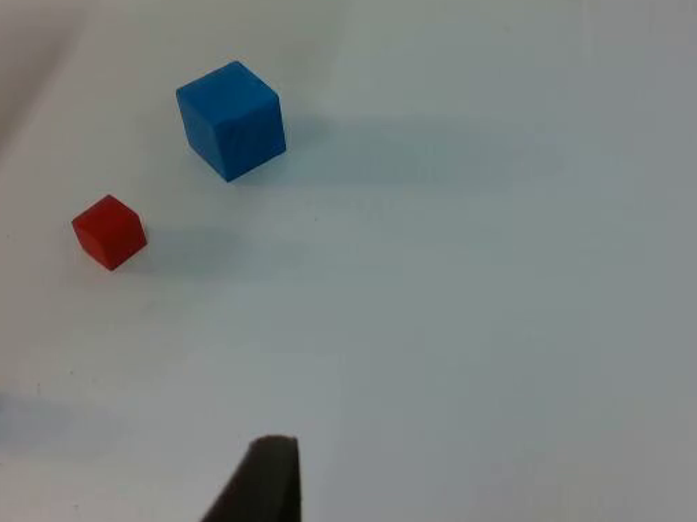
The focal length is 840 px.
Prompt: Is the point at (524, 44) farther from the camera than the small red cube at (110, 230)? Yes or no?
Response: Yes

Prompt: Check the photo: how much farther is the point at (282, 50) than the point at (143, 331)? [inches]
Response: How much farther the point at (282, 50) is than the point at (143, 331) from the camera: 6.7 in.

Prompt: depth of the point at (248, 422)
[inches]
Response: The camera sees the point at (248, 422) at a depth of 17.2 in.

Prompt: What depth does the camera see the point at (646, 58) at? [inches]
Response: The range from the camera to the point at (646, 58) is 24.5 in.

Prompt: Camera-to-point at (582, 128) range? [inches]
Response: The distance between the lens and the point at (582, 128) is 22.6 in.

